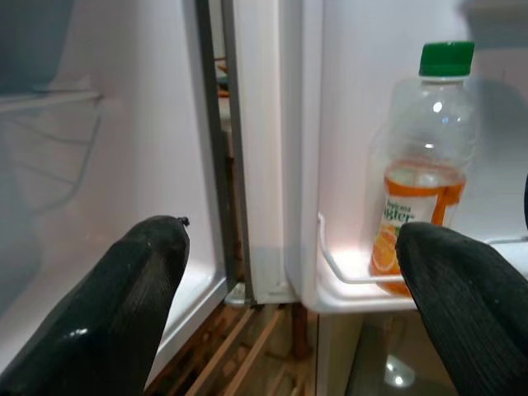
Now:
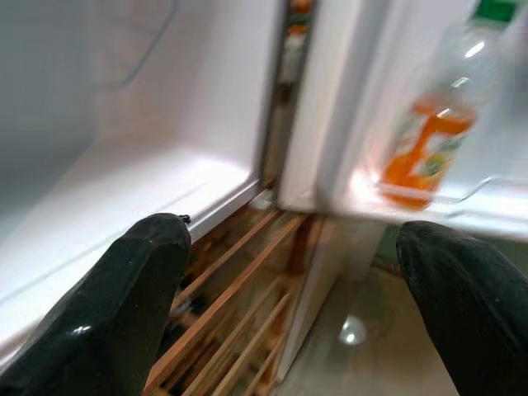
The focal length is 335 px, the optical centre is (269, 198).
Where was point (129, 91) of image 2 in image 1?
[74, 206]
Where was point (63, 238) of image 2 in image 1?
out of view
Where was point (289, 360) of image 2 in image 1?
out of view
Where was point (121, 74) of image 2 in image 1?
[62, 190]
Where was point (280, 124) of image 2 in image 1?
[234, 213]
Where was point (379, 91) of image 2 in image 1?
[317, 174]
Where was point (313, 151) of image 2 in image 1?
[274, 238]
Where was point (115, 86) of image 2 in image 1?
[57, 204]
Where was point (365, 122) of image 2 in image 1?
[313, 209]
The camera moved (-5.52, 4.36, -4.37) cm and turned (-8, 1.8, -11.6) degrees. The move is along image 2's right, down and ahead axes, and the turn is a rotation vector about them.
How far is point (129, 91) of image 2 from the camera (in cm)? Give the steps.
In image 1: (74, 206)
Lens distortion: small
Without the rotation = (74, 206) rotated by (8, -1.8, 11.6) degrees = (64, 117)
Disparity in x = 64 - 129 = -65 px
Pixels from centre = 64 - 269 = -205 px
Depth = (focal length * move right - pixels from centre * move ahead) / disparity = (335 * (-5.52) - (-205) * (-4.37)) / (-65) = (-1849.2 - 895.85) / (-65) = -2745.05 / (-65) = 42.2 cm
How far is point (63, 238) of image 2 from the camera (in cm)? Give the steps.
In image 1: out of view, so can't triangulate
Estimated depth ≈ 25.8 cm
